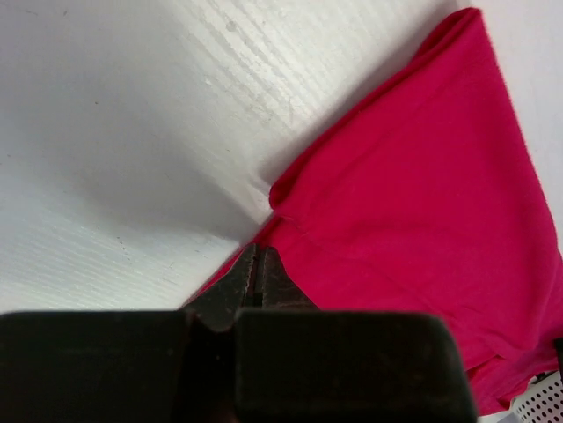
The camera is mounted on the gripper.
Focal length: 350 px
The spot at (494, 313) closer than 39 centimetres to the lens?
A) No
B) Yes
B) Yes
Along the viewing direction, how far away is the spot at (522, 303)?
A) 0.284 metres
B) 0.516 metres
A) 0.284 metres
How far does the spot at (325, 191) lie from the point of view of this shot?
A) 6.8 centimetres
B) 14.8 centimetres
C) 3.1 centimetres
B) 14.8 centimetres
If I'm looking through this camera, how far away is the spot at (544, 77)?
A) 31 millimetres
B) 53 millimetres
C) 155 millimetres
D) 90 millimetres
C) 155 millimetres
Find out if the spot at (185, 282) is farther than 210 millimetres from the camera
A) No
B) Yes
A) No
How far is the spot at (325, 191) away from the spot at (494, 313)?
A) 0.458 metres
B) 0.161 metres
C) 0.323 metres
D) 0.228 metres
D) 0.228 metres
